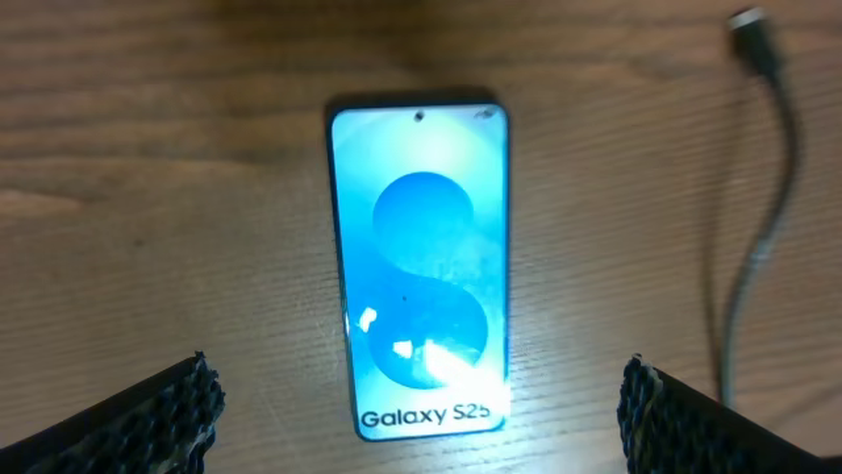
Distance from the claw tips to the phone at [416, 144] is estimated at 0.11m.
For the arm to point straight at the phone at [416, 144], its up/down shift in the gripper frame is 0.03m up.
